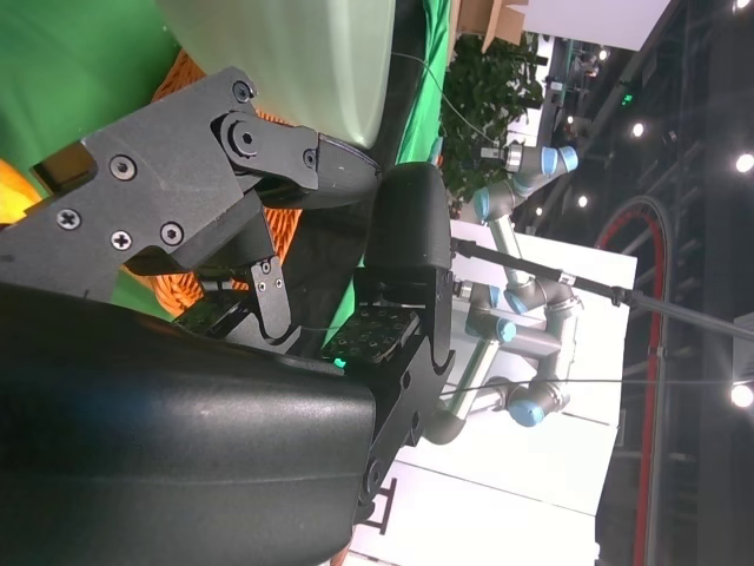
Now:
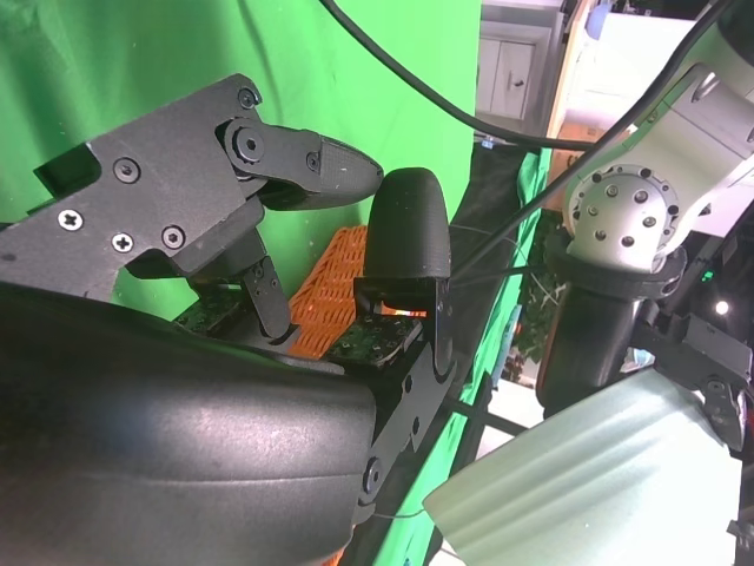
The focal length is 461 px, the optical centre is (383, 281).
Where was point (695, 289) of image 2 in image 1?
[615, 115]
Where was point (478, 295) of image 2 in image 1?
[390, 119]
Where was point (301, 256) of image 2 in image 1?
[156, 41]
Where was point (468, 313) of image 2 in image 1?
[380, 138]
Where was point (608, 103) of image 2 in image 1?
out of view
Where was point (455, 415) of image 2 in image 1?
hidden
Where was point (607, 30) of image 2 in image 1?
out of view
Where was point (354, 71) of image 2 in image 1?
out of view
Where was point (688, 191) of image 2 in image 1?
out of view
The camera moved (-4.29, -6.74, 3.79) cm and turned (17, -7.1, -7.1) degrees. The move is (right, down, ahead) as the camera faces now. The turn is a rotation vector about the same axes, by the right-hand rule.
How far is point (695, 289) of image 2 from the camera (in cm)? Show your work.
Match in image 1: (615, 115)
Lens distortion: small
With the camera's turn undone = (615, 115) rotated by (-17, 7.1, 7.1) degrees = (688, 285)
Shift in x = 688 - 695 = -7 px, too small to triangulate
Depth ~ 455.4 cm
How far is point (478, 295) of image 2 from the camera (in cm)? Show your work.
Match in image 1: (390, 119)
Lens distortion: small
With the camera's turn undone = (390, 119) rotated by (-17, 7.1, 7.1) degrees = (457, 266)
Shift in y = 266 - 295 = -29 px
Pixels from centre = 266 - 281 = -15 px
Depth = (focal length * move down - pixels from centre * move ahead) / shift = (461 * (-6.74) - (-15) * 3.79) / (-29) = (-3107.14 - (-56.85)) / (-29) = -3050.29 / (-29) = 105.2 cm
